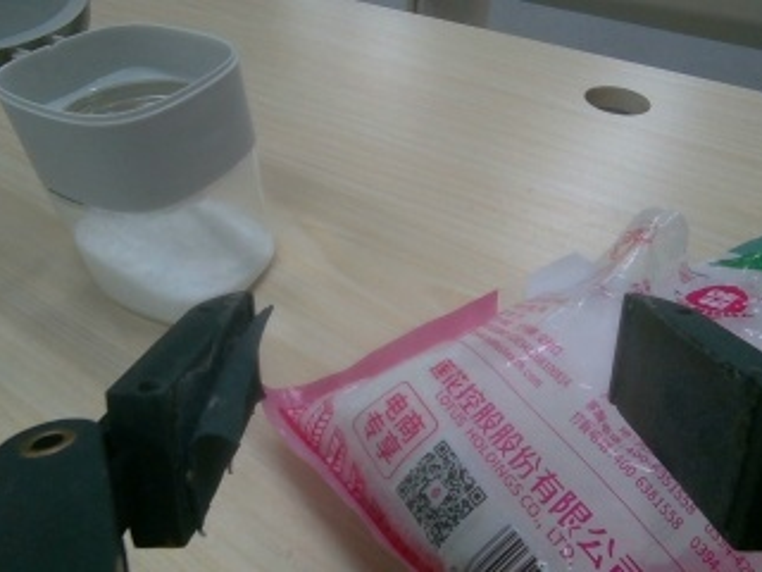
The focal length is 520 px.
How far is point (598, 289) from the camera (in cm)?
16.7
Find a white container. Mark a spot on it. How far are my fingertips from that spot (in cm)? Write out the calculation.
Where the fingertips would meet: at (428, 316), depth ≈ 11.2 cm
White container: at (103, 96), depth ≈ 21.2 cm
Forward = object depth − fingertip depth = 21.2 − 11.2 = 10.0 cm
Right of the fingertips ≈ -12.6 cm
Down from the fingertips ≈ -8.5 cm
Distance = √(forward² + right² + down²) = √(10.0² + (-12.6)² + (-8.5)²) = 18.2 cm
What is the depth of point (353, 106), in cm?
39.3
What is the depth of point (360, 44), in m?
0.48
